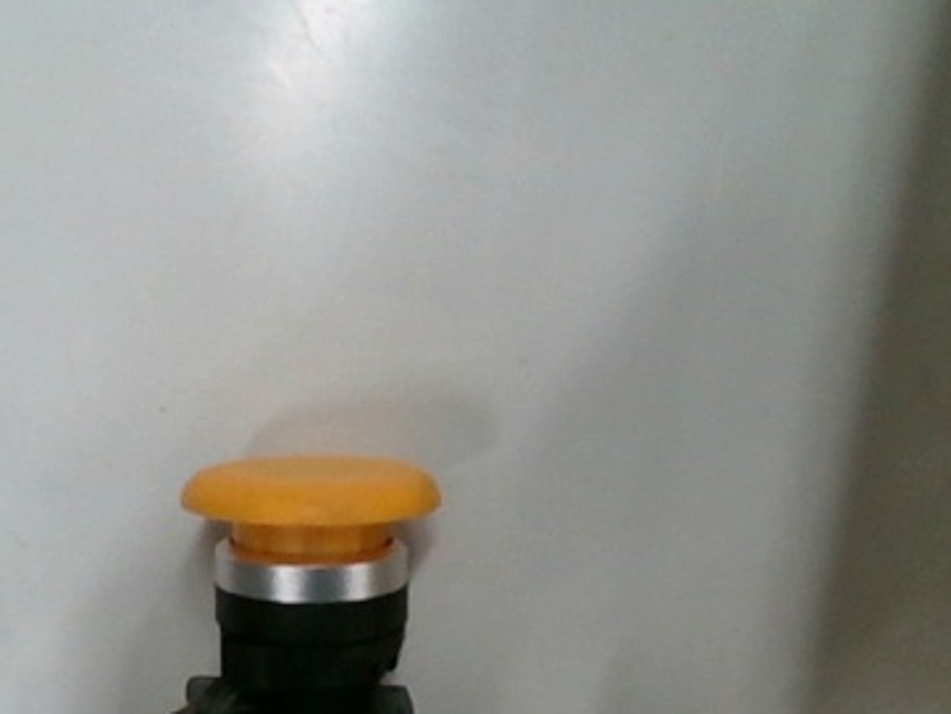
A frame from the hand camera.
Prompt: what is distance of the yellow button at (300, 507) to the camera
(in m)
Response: 0.152 m

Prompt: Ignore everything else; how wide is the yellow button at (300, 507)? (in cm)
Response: 1.7 cm

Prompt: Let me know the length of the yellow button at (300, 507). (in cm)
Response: 3.7 cm

